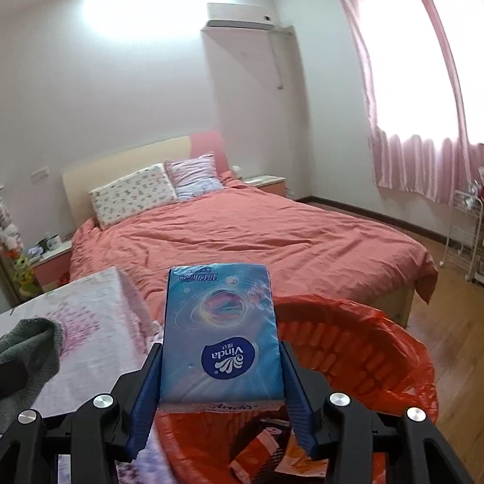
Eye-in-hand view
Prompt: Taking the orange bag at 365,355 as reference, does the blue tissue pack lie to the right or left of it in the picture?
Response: left

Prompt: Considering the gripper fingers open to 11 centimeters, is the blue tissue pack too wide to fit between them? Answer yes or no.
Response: no

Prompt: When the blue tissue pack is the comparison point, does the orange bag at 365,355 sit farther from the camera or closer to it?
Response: farther

